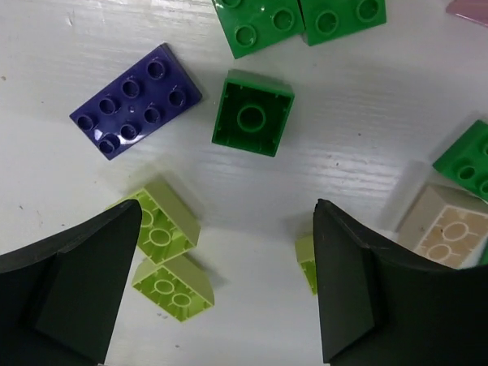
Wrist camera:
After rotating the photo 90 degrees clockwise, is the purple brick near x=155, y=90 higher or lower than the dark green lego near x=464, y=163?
higher
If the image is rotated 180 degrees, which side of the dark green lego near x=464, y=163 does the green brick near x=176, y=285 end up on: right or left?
right
